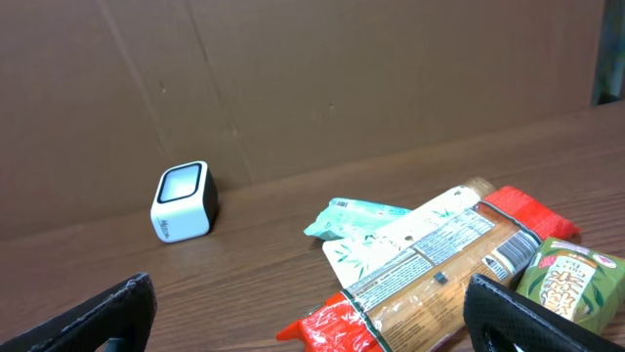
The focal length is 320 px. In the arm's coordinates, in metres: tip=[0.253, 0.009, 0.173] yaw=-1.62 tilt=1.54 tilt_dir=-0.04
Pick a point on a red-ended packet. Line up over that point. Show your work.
Red-ended packet: at (395, 312)
Going straight down, the gripper lands: below the picture
Offset right in the picture ≈ 0.032 m
Offset up in the picture ≈ 0.106 m
Picture right, in the arm's axes = (cos(yaw), sin(yaw)) = (cos(-1.62), sin(-1.62)) = (-0.049, -0.999)
Picture up, in the arm's axes = (-sin(yaw), cos(yaw)) = (0.999, -0.049)
Move = offset right × picture right + offset up × picture up = 0.032 × (-0.049, -0.999) + 0.106 × (0.999, -0.049) = (0.104, -0.037) m
Goal = tip + move = (0.253, 0.009) + (0.104, -0.037) = (0.357, -0.028) m
Distance to move = √(0.104² + (-0.037)²) = 0.110 m
Already lined up (within 0.02 m)? 0.110 ≥ 0.02, so no
